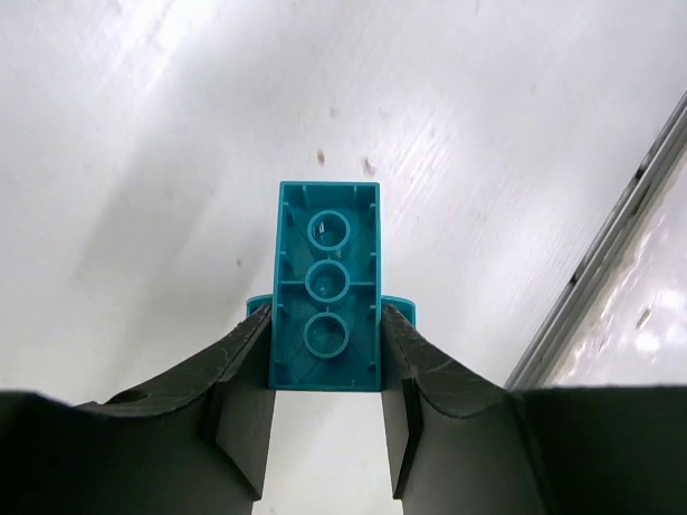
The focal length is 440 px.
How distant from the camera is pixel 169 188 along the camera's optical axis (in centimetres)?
21.0

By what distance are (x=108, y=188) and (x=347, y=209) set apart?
0.125m

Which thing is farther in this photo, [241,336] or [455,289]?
[455,289]

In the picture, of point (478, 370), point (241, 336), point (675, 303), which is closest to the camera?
point (241, 336)

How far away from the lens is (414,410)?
2.77 inches

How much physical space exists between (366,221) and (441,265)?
14.6 cm

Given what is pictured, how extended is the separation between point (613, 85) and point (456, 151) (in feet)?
0.425

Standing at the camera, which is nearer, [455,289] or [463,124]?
[463,124]

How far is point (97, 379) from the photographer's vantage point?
21.8 centimetres

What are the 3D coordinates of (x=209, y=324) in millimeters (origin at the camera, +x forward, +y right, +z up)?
(232, -71, -36)

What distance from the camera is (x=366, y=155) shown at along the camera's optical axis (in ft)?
0.794

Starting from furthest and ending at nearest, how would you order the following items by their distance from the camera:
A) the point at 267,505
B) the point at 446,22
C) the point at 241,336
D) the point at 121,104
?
1. the point at 267,505
2. the point at 446,22
3. the point at 121,104
4. the point at 241,336

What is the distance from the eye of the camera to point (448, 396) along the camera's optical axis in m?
0.072

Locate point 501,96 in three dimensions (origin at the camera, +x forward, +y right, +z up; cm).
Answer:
(26.4, 9.5, 9.7)

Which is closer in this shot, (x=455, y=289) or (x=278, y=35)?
(x=278, y=35)

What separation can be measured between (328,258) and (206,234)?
0.109 meters

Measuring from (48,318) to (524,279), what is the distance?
11.18 inches

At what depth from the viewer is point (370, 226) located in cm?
14.1

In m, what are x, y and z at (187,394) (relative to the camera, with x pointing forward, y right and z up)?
(0.075, -0.027, -0.024)

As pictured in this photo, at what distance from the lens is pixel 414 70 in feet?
0.791

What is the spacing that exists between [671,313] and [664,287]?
3.0cm

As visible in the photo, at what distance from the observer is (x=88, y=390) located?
217 mm

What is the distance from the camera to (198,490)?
0.068m
